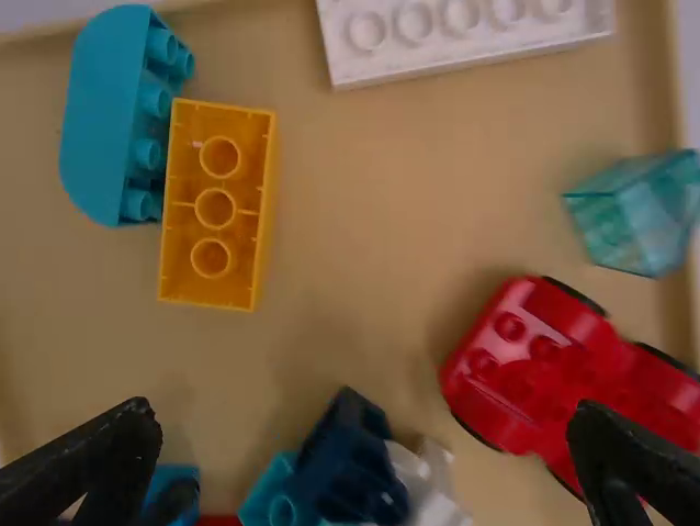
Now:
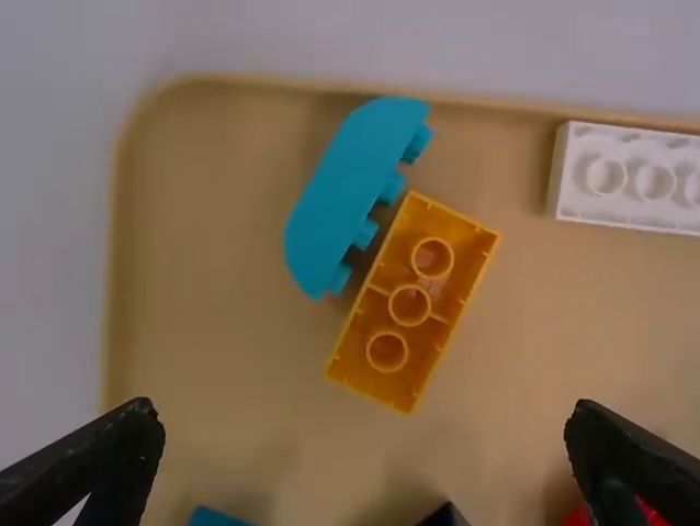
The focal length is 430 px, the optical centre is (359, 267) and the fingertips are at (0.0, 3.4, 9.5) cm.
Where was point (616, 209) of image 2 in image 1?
[391, 58]
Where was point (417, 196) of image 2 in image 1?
[182, 101]
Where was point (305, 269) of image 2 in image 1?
[93, 203]
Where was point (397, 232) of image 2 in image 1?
[177, 142]
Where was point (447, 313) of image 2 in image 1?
[253, 205]
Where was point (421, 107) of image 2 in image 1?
[143, 10]
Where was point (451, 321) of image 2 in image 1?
[257, 210]
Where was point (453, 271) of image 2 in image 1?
[246, 163]
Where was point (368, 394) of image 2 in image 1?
[205, 303]
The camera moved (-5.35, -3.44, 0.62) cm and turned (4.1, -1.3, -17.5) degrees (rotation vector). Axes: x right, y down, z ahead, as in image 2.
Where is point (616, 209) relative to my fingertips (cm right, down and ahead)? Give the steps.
In image 1: (391, 58)
Lens distortion: small
Without the rotation = (391, 58) rotated by (-4.1, 1.3, 17.5) degrees = (455, 114)
Parallax in x = 455 - 616 = -161 px
Pixels from centre = 455 - 359 = 96 px
Depth = (focal length × move right - pixels from centre × move ahead) / parallax = (430 × (-5.35) - 96 × 0.62) / (-161) = (-2300.5 - 59.52) / (-161) = -2360.02 / (-161) = 14.7 cm
Right of the camera = (x - centre x) × depth / focal length = (616 - 359) × 14.7 / 430 = 8.8 cm
Down from the camera = (y - centre y) × depth / focal length = (209 - 267) × 14.7 / 430 = -2.0 cm
From the fingertips = (right, down, depth) - fingertips = (8.8, -2.0, 14.7) - (0.0, 3.4, 9.5) = (8.8, -5.4, 5.2) cm
Between the fingers? no
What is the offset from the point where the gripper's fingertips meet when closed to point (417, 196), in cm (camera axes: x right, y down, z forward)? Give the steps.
In image 1: (182, 101)
Lens distortion: small
Without the rotation = (182, 101) rotated by (-4.1, 1.3, 17.5) degrees = (249, 94)
Parallax in x = 249 - 417 = -168 px
Pixels from centre = 249 - 359 = -110 px
Depth = (focal length × move right - pixels from centre × move ahead) / parallax = (430 × (-5.35) - (-110) × 0.62) / (-168) = (-2300.5 - (-68.2)) / (-168) = -2232.3 / (-168) = 13.3 cm
Right of the camera = (x - centre x) × depth / focal length = (417 - 359) × 13.3 / 430 = 1.8 cm
Down from the camera = (y - centre y) × depth / focal length = (196 - 267) × 13.3 / 430 = -2.2 cm
From the fingertips = (right, down, depth) - fingertips = (1.8, -2.2, 13.3) - (0.0, 3.4, 9.5) = (1.8, -5.6, 3.8) cm
Between the fingers? no
